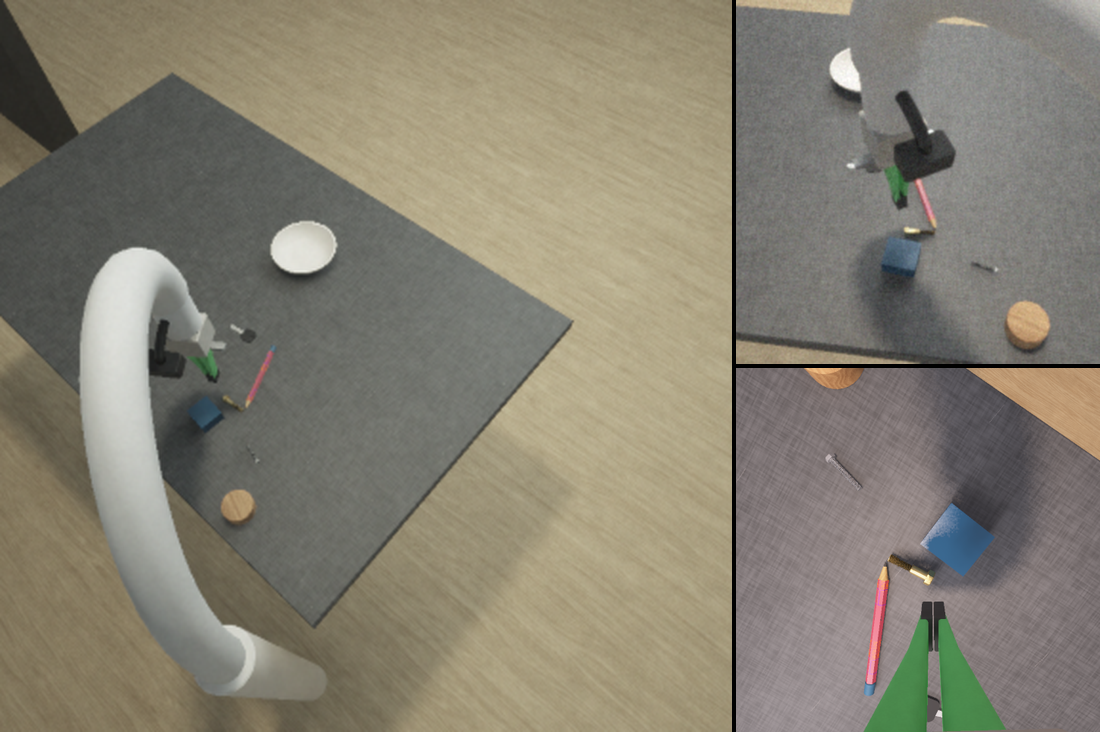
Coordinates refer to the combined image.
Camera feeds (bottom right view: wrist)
The pencil @ (876,632) appears at a camera distance of 23.2 cm.
distance from the spot at pixel (1056,379) to the block @ (957,539) is roughly 118.4 cm
Relative to the camera, the spot at pixel (777,647) sits at a depth of 25.3 cm.
The bolt @ (913,570) lies at roughly 21.9 cm from the camera.
A string stretched from the bolt @ (913,570) to the pencil @ (876,632) would measure 6.9 cm.
